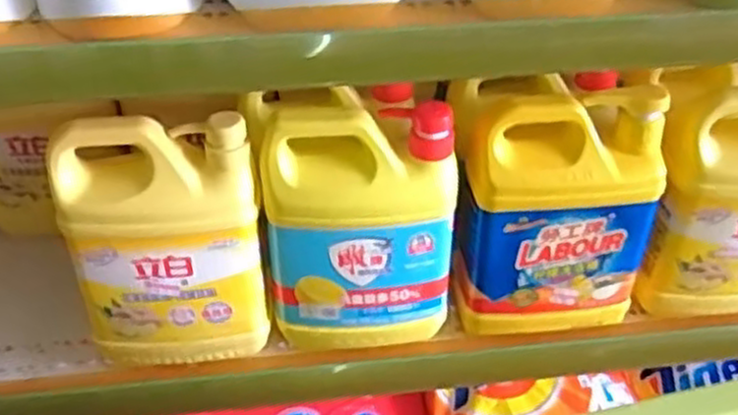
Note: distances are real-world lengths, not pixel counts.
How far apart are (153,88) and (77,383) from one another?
0.312 metres

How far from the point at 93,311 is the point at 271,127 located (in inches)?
8.25

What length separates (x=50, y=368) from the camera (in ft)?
2.154

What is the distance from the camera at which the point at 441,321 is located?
662 millimetres

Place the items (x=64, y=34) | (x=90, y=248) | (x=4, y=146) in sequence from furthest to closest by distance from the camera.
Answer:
(x=4, y=146) > (x=90, y=248) > (x=64, y=34)

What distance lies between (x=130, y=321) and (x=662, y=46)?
43.5 cm

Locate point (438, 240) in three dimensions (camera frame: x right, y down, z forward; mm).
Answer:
(54, 26, 604)

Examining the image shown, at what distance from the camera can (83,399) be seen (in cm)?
65.1

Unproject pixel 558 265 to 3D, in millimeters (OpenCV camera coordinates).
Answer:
(155, 47, 635)

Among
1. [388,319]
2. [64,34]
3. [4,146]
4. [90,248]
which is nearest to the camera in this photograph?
[64,34]

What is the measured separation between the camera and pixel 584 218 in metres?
0.610

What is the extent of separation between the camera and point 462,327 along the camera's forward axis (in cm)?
68.2

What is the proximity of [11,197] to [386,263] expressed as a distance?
399 mm

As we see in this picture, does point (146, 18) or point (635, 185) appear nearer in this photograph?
point (146, 18)

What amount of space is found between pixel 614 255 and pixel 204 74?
0.368 meters

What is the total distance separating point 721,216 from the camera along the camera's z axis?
0.622 metres

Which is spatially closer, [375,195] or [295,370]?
[375,195]

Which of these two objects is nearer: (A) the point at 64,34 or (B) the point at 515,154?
(A) the point at 64,34

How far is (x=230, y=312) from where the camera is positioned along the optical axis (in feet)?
2.029

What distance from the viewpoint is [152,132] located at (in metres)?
0.549

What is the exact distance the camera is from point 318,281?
615 mm

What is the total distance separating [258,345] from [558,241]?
0.262m

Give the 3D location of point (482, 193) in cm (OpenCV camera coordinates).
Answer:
(8.7, -1.1, 59.2)
